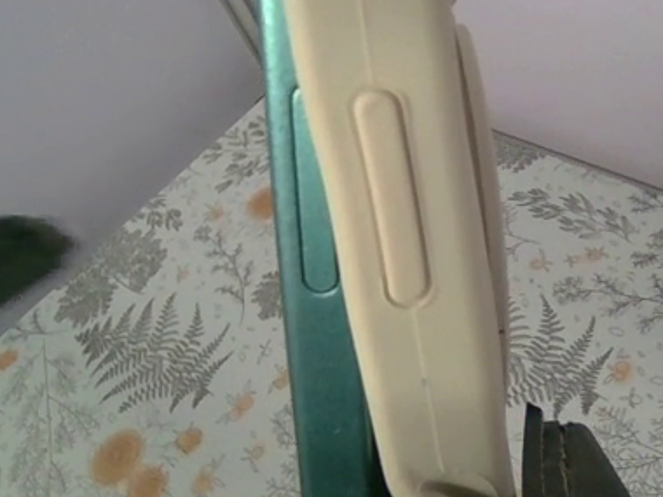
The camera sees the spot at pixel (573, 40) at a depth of 48 cm.
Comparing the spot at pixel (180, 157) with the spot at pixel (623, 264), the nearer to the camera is the spot at pixel (623, 264).
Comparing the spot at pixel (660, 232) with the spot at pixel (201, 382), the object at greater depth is the spot at pixel (201, 382).
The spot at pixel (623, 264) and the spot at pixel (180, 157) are 50 cm apart.
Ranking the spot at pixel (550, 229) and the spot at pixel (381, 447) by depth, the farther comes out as the spot at pixel (550, 229).
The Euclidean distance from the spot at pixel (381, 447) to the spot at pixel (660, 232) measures 49 cm.
